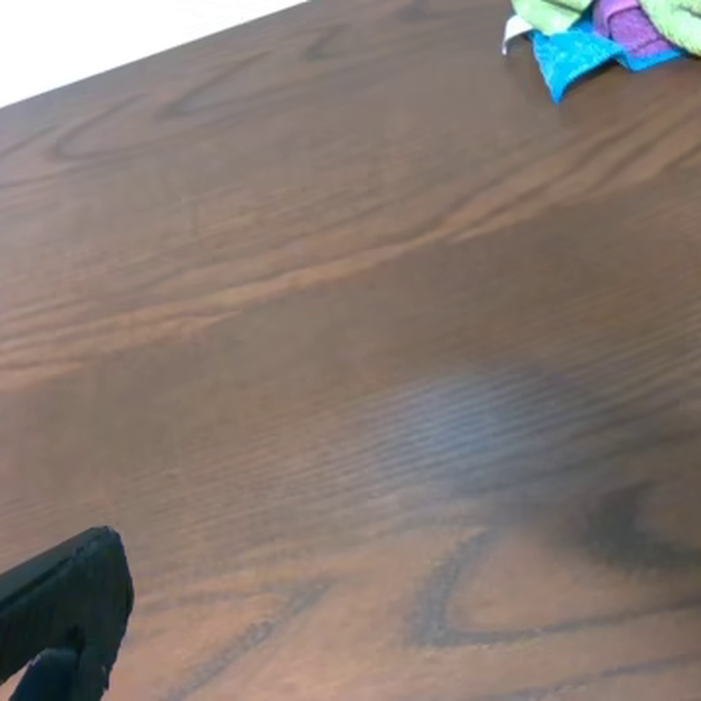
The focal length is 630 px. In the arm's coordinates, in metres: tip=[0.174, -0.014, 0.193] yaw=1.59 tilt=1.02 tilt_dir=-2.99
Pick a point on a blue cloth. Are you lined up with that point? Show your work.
Blue cloth: at (571, 51)
Going straight down, the gripper lands at: (530, 694)
Gap right in the image ~ 0.065 m
Gap up in the image ~ 0.397 m
Image right, in the arm's axes = (cos(yaw), sin(yaw)) = (cos(1.59), sin(1.59)) = (-0.019, 1.000)
Image up, in the arm's axes = (-sin(yaw), cos(yaw)) = (-1.000, -0.019)
Move = gap right * image right + gap up * image up = 0.065 * (-0.019, 1.000) + 0.397 * (-1.000, -0.019) = (-0.398, 0.057) m
Goal = tip + move = (0.174, -0.014) + (-0.398, 0.057) = (-0.224, 0.043) m
Length of the move = sqrt((-0.398)**2 + 0.057**2) = 0.402 m
Lined up (within 0.02 m)? 0.402 >= 0.02, so no
